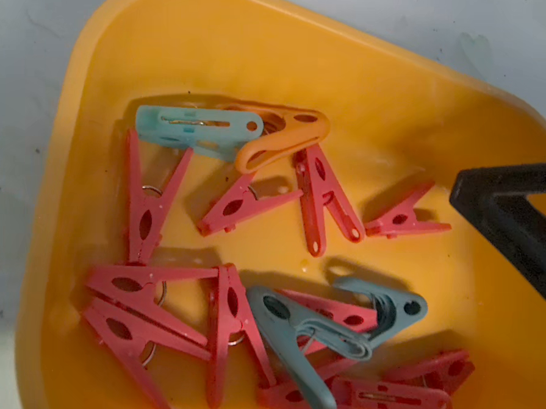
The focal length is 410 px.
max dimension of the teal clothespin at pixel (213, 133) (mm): 56
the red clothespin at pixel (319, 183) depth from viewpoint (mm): 207
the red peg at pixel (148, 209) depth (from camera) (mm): 177
